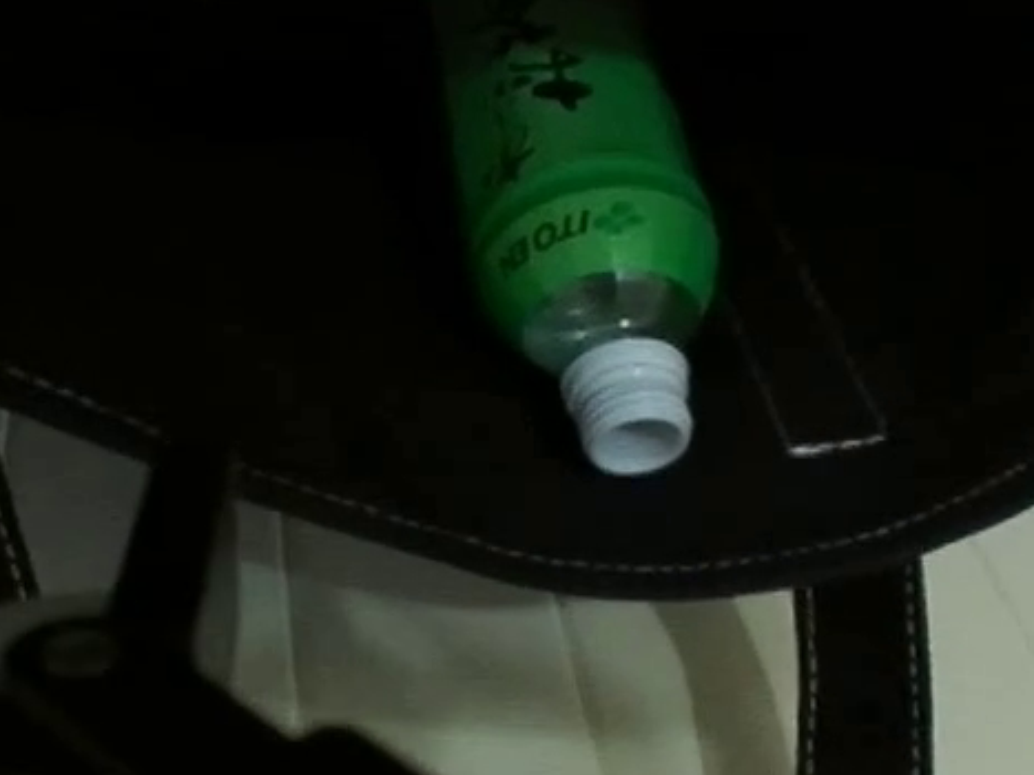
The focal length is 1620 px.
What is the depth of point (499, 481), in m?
0.388
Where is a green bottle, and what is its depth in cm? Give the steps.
Pixel: (587, 213)
Opposite edges: (466, 219), (683, 141)
Apparent size = √((683 − 466)² + (219 − 141)²) = 231 px
Real size ≈ 6.2 cm
Distance from the camera = focal length × real size / apparent size = 1620 × 6.2 / 231 = 43.5 cm
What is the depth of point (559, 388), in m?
0.422
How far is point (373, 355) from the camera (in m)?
0.415
